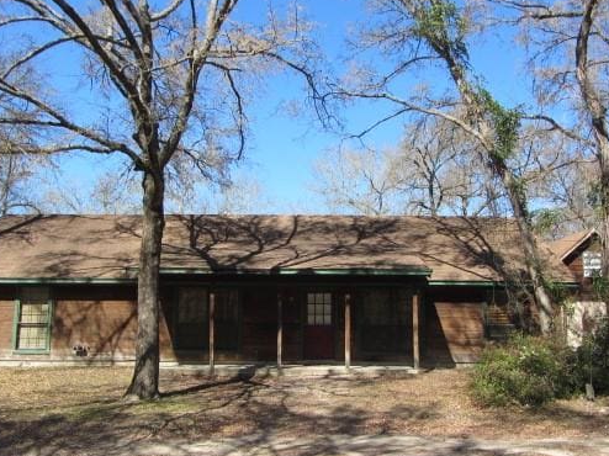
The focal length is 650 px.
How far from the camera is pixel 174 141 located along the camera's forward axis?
13.6 meters

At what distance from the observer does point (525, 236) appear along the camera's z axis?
15.9 m

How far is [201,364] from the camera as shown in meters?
19.4

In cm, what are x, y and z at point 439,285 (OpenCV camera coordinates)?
(409, 174, 1956)

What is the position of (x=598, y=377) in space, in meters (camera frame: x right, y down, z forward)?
(6.18, 3.15, 13.46)

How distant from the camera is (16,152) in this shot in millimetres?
12396

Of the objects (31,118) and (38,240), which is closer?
(31,118)

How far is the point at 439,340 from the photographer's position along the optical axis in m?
19.7

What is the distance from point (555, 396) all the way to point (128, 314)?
40.8 feet

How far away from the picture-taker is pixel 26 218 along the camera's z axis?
23547mm

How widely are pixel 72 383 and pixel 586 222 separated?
61.1 ft

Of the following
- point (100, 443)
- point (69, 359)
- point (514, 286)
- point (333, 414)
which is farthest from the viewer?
point (69, 359)

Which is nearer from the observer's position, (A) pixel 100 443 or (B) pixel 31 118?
(A) pixel 100 443

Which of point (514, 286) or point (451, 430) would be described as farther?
point (514, 286)

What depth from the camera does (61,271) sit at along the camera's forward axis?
19.4 metres

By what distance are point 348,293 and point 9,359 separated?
10425mm

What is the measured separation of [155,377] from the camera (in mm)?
13609

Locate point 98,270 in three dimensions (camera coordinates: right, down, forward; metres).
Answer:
(-6.15, 1.27, 19.42)

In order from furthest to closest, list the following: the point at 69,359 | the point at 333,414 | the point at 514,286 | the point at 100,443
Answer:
the point at 69,359 > the point at 514,286 > the point at 333,414 > the point at 100,443

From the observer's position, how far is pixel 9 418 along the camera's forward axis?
39.1 ft

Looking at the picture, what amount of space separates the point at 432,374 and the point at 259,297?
5.59 m

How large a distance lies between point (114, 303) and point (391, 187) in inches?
973

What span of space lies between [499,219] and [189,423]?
11647mm
